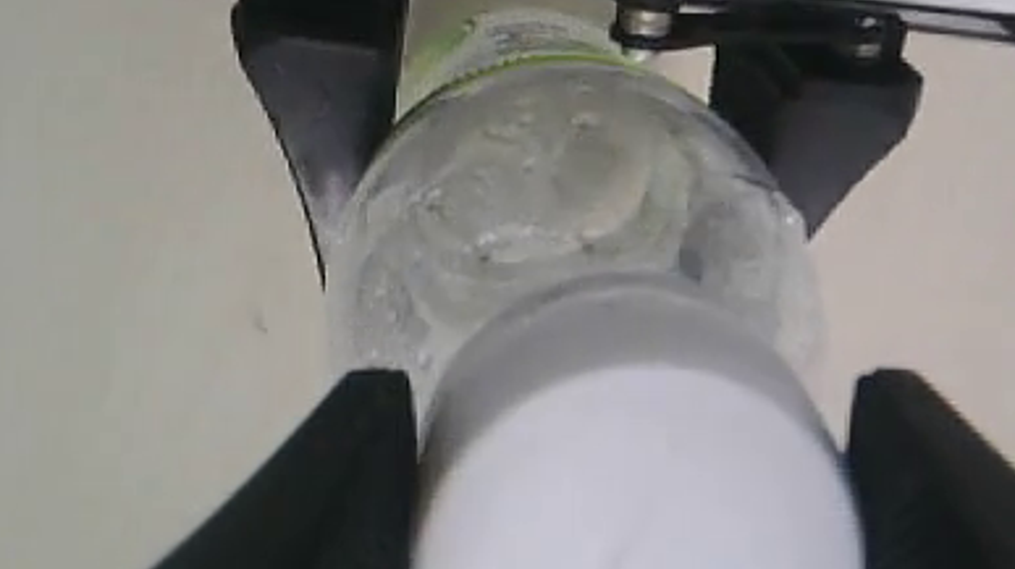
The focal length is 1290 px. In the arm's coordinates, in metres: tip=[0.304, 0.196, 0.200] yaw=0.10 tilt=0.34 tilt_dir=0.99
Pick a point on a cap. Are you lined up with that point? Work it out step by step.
Cap: pixel (638, 546)
Where the gripper would land: (427, 154)
Gap right in the picture ≈ -0.005 m, ignoring height (the point only appears right of the landing spot because of the viewpoint)
Gap up in the picture ≈ 0.001 m
Picture right, in the arm's axes = (cos(yaw), sin(yaw)) = (cos(0.10), sin(0.10)) = (0.995, 0.100)
Picture up, in the arm's axes = (-sin(yaw), cos(yaw)) = (-0.100, 0.995)
Move = gap right · picture right + gap up · picture up = -0.005 · (0.995, 0.100) + 0.001 · (-0.100, 0.995) = (-0.005, 0.000) m
Goal = tip + move = (0.304, 0.196) + (-0.005, 0.000) = (0.299, 0.196) m
Length of the move = √((-0.005)² + 0.000²) = 0.005 m
Lined up (within 0.02 m)? 0.005 < 0.02, so yes
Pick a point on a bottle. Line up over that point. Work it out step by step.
Bottle: pixel (567, 250)
Where the gripper would land: (427, 154)
Gap right in the picture ≈ -0.001 m
Gap up in the picture ≈ 0.014 m, ignoring height (the point only appears below the landing spot because of the viewpoint)
Picture right, in the arm's axes = (cos(yaw), sin(yaw)) = (cos(0.10), sin(0.10)) = (0.995, 0.100)
Picture up, in the arm's axes = (-sin(yaw), cos(yaw)) = (-0.100, 0.995)
Move = gap right · picture right + gap up · picture up = -0.001 · (0.995, 0.100) + 0.014 · (-0.100, 0.995) = (-0.002, 0.014) m
Goal = tip + move = (0.304, 0.196) + (-0.002, 0.014) = (0.302, 0.210) m
Length of the move = √((-0.002)² + 0.014²) = 0.014 m
Already lined up (within 0.02 m)? 0.014 < 0.02, so yes
